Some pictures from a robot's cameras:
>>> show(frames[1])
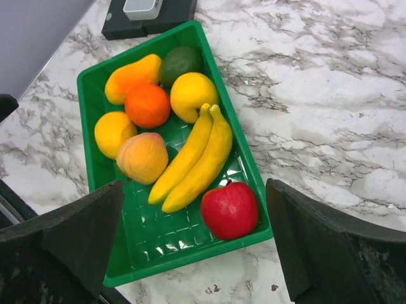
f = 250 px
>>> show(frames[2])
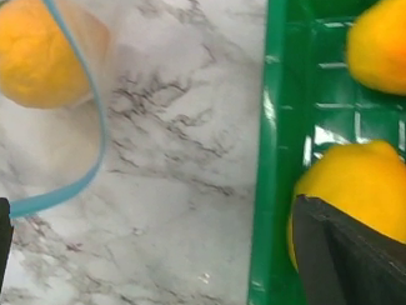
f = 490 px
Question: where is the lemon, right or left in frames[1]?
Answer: left

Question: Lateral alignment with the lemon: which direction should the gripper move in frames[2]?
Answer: right

